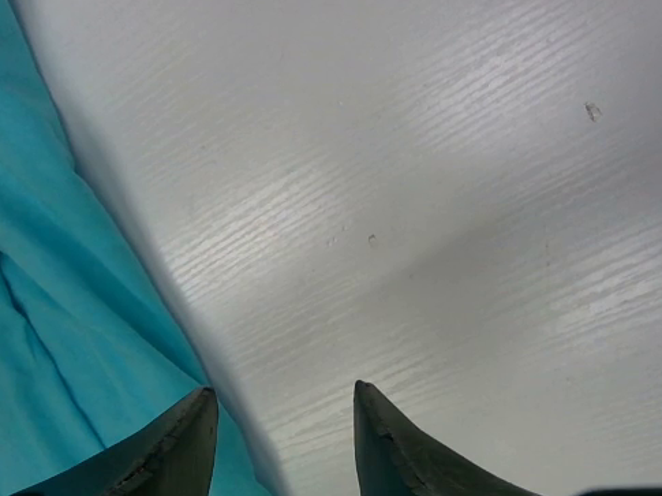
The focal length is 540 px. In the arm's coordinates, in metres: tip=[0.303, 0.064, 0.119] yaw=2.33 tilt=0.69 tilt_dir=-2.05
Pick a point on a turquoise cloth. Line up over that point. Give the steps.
Turquoise cloth: pixel (22, 338)
Where the gripper would land: (347, 324)
Gap right in the image ~ -0.164 m
Gap up in the image ~ -0.013 m
Image right, in the arm's axes = (cos(yaw), sin(yaw)) = (cos(2.33), sin(2.33)) = (-0.688, 0.725)
Image up, in the arm's axes = (-sin(yaw), cos(yaw)) = (-0.725, -0.688)
Move = gap right * image right + gap up * image up = -0.164 * (-0.688, 0.725) + (-0.013) * (-0.725, -0.688) = (0.122, -0.110) m
Goal = tip + move = (0.303, 0.064) + (0.122, -0.110) = (0.425, -0.046) m
Length of the move = sqrt(0.122**2 + (-0.110)**2) = 0.164 m
Lined up already (within 0.02 m)? 0.164 >= 0.02, so no
